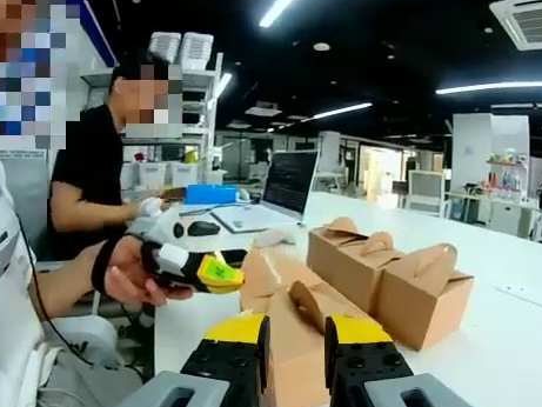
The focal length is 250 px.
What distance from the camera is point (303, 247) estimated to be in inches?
24.33

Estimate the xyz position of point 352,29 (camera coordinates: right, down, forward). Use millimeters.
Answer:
(955, -2179, 2417)

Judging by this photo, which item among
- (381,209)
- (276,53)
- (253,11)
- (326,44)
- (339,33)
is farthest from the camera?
(276,53)

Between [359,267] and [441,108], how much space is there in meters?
5.685

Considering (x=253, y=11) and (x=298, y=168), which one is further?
(x=253, y=11)

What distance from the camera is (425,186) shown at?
2.431m

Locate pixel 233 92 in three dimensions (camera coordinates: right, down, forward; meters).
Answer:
(-0.867, -2.423, 5.014)

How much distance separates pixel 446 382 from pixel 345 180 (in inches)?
215.05

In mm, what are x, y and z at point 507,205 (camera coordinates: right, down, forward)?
(2773, 33, 1928)

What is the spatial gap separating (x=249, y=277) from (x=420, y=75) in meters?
4.362

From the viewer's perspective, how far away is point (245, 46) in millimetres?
3175

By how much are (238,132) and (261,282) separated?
608.1 cm

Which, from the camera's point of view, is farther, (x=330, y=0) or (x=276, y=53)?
(x=276, y=53)

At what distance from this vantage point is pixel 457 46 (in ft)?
6.460

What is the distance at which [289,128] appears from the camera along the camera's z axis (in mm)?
5820

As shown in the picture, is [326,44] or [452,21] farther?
[326,44]

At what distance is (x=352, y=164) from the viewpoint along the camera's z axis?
5467 millimetres

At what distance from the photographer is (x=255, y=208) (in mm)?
1064

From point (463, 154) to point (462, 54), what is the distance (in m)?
2.646

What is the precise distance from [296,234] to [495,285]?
55.4 cm

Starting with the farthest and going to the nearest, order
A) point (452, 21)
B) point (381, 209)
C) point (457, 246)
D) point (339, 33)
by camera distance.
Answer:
1. point (339, 33)
2. point (452, 21)
3. point (381, 209)
4. point (457, 246)

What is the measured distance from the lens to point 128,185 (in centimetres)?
204.8

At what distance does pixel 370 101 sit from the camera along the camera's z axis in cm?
463.9
